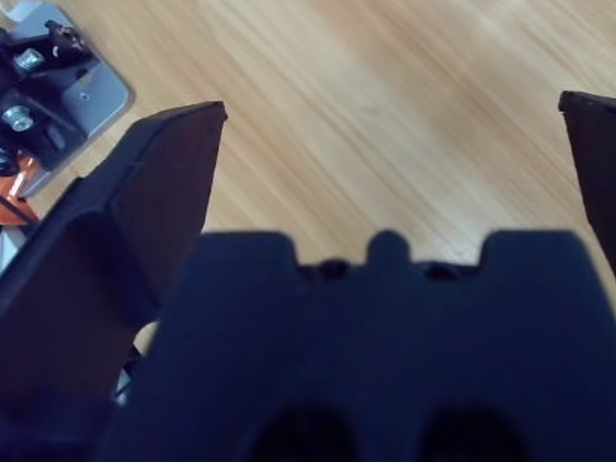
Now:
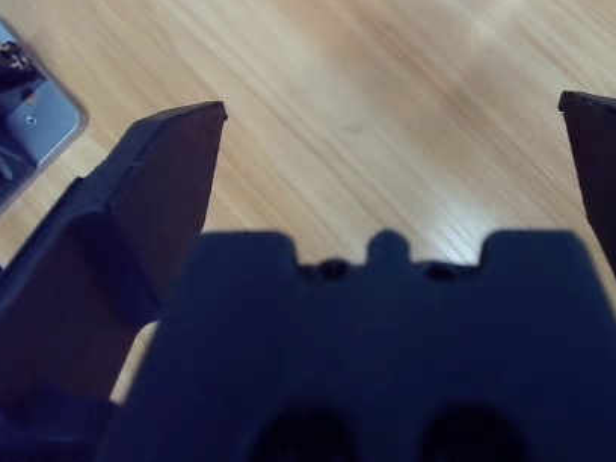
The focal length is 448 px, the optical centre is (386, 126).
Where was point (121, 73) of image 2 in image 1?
[166, 58]
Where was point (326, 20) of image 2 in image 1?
[350, 15]
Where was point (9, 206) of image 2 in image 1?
[59, 173]
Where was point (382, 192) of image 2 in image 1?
[397, 166]
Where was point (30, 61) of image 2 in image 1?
[86, 44]
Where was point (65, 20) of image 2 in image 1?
[118, 11]
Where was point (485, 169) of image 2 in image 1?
[490, 148]
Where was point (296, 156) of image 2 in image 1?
[321, 133]
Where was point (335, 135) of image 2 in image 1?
[356, 115]
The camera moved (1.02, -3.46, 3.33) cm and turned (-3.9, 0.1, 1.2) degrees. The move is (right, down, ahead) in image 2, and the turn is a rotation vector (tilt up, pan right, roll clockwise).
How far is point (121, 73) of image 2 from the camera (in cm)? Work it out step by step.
In image 1: (166, 58)
Lens distortion: small
Corrected for the turn = (166, 58) rotated by (3.9, -0.1, -1.2) degrees = (161, 31)
Parallax in y = 31 - 73 = -42 px
Pixels from centre = 31 - 126 = -95 px
Depth = (focal length × move down - pixels from centre × move ahead) / parallax = (448 × (-3.46) - (-95) × 3.33) / (-42) = (-1550.08 - (-316.35)) / (-42) = -1233.73 / (-42) = 29.4 cm
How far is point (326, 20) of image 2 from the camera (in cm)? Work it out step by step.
In image 1: (350, 15)
Lens distortion: small
Corrected for the turn = (350, 15) rotated by (3.9, -0.1, -1.2) degrees = (346, -17)
Parallax in y = -17 - 20 = -37 px
Pixels from centre = -17 - 126 = -143 px
Depth = (focal length × move down - pixels from centre × move ahead) / parallax = (448 × (-3.46) - (-143) × 3.33) / (-37) = (-1550.08 - (-476.19)) / (-37) = -1073.89 / (-37) = 29.0 cm
